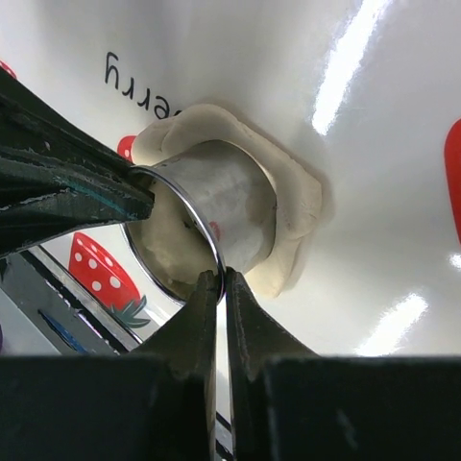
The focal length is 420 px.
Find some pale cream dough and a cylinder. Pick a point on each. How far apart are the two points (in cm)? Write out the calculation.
Pale cream dough: at (206, 122), depth ≈ 15.5 cm
Cylinder: at (208, 228), depth ≈ 13.6 cm
Offset across the image ≈ 4.0 cm
Depth offset = 15.5 - 13.6 = 1.9 cm
Distance = sqrt(offset across the image^2 + depth offset^2) = sqrt(4.0^2 + 1.9^2) = 4.4 cm
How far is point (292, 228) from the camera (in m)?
0.147
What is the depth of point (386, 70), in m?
0.110
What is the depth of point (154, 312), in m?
0.265
